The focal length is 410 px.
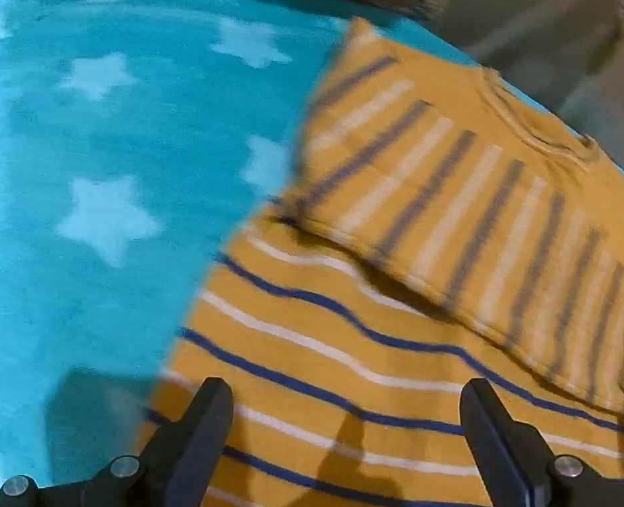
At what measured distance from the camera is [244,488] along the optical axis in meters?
0.153

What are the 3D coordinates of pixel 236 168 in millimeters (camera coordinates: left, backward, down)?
(45, -235, -51)

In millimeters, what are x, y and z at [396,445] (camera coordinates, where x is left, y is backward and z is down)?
(-38, -169, 88)

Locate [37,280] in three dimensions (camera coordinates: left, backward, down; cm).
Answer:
(14.6, -18.0, 1.2)

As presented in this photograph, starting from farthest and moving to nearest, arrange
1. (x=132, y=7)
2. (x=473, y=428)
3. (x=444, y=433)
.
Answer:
(x=132, y=7), (x=444, y=433), (x=473, y=428)

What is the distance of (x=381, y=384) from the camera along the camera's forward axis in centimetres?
18.9

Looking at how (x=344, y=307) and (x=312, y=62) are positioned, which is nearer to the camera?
(x=344, y=307)

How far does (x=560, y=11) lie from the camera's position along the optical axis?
0.293 m

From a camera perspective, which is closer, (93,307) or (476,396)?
(476,396)

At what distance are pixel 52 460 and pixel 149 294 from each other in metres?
0.099

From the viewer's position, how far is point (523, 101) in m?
0.338

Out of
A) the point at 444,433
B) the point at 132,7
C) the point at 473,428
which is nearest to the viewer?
the point at 473,428

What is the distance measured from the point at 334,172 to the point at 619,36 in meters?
0.311

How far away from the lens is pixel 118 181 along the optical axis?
0.703ft

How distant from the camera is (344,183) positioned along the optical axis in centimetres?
21.7

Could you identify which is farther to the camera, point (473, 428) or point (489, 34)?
point (489, 34)

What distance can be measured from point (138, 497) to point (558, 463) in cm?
8.6

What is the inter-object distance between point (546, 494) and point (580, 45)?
41.5 cm

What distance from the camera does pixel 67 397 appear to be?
0.161 meters

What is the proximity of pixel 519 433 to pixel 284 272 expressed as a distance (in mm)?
139

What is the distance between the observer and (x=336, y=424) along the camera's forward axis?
17.4 cm

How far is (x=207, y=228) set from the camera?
0.216 m

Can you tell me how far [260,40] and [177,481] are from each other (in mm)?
302
